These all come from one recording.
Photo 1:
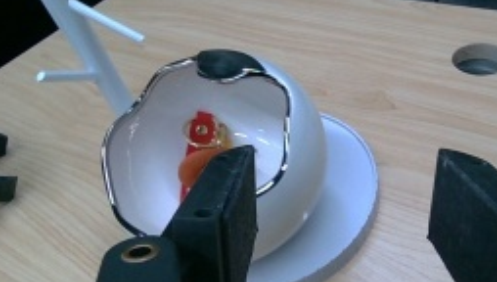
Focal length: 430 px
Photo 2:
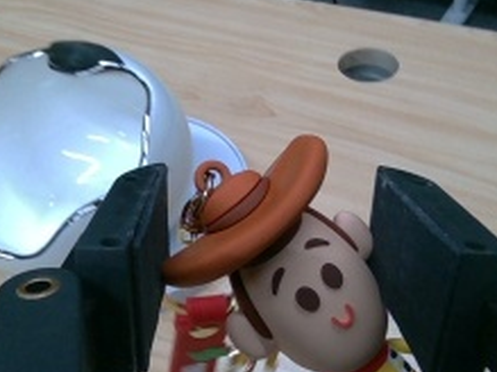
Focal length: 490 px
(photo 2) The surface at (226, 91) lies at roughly 409 millimetres from the camera.
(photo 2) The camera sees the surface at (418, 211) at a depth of 88 millimetres.
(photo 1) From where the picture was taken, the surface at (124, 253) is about 73 millimetres away.
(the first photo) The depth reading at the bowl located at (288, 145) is 213 millimetres.
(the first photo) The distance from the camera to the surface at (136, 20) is 602 millimetres.
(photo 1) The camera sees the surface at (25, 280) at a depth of 332 millimetres.
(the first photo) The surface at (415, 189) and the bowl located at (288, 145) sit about 127 millimetres from each other.
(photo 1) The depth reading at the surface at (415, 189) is 288 millimetres.
